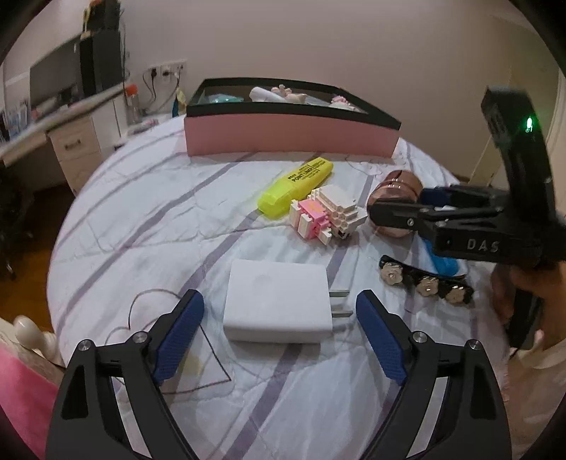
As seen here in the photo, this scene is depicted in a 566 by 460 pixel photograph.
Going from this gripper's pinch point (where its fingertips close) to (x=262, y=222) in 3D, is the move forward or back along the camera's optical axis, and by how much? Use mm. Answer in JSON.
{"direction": "forward", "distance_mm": 25}

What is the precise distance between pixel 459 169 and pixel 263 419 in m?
3.214

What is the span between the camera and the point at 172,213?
0.498ft

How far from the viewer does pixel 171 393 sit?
0.236 ft

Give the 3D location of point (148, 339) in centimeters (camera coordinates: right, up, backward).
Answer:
(-4.9, -4.0, -6.4)

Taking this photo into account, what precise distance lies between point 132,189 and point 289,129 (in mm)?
176

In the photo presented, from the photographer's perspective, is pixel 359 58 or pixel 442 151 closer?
pixel 359 58

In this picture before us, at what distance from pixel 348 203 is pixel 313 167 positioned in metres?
0.069

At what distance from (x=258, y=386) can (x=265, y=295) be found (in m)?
0.044

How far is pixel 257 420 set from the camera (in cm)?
7.0

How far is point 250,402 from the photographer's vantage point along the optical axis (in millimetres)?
76

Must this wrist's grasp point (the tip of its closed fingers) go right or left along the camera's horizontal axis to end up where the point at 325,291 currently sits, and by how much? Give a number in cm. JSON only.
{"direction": "right", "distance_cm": 2.3}

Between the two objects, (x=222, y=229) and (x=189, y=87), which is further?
(x=189, y=87)

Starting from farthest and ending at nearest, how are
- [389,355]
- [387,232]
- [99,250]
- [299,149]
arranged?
[299,149]
[387,232]
[99,250]
[389,355]

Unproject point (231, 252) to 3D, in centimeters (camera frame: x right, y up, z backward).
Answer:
(-2.9, -1.2, -13.4)

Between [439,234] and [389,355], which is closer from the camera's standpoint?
[389,355]

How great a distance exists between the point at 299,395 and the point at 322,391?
0.037ft

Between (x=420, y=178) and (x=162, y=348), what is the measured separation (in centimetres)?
32.1

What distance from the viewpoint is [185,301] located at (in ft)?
0.302

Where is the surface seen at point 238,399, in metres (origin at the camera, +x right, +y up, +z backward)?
(-0.017, -0.075, -0.076)

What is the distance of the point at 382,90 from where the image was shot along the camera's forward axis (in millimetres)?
1252

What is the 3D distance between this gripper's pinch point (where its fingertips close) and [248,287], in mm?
35

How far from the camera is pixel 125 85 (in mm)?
800

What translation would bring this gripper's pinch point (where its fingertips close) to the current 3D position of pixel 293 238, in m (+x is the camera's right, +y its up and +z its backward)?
(0.011, 0.031, -0.018)

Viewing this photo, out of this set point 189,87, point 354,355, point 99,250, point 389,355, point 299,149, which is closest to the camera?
point 389,355

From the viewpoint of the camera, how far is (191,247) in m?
0.133

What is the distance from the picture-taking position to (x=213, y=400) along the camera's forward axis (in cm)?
7.4
